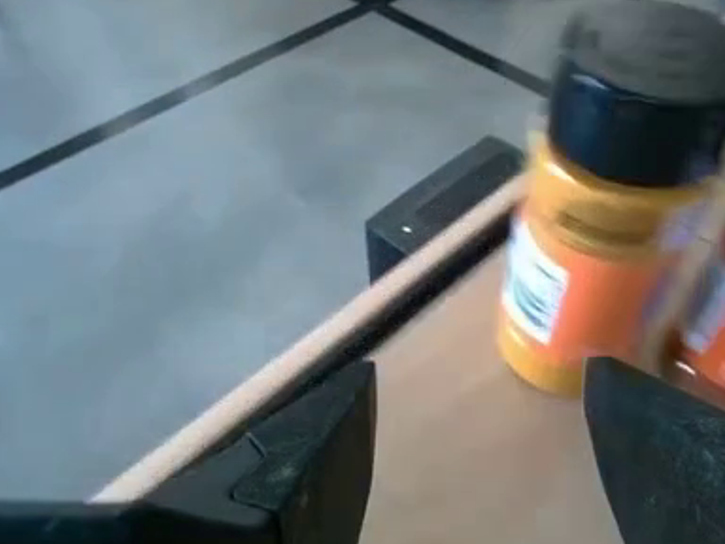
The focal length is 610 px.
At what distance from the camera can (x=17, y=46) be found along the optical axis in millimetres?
2087

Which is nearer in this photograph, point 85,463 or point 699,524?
point 699,524

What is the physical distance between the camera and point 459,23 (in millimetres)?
2044

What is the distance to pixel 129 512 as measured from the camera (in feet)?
0.119

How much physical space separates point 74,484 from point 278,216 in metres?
0.705

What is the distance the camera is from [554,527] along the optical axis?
16.6cm

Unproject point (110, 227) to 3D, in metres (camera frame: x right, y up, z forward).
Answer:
(-0.589, 0.104, 1.497)

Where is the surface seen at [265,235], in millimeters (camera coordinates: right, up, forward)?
(-222, 85, 1450)

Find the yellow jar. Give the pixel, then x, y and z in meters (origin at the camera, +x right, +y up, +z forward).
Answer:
(614, 218), at (0.057, 0.012, 0.135)

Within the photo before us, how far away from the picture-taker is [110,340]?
4.196ft

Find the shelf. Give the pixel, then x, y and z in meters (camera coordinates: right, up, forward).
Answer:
(284, 378), at (-0.030, -0.041, 0.239)

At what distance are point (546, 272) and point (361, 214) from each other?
1.328 meters

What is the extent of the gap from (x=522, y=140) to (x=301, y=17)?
96.0cm

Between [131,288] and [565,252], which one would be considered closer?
[565,252]

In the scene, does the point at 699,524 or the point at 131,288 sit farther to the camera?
the point at 131,288

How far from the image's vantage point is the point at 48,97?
1878 millimetres

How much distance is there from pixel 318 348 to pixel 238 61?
6.166 feet

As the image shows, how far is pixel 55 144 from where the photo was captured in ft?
5.652

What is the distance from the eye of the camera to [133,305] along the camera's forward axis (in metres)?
1.340
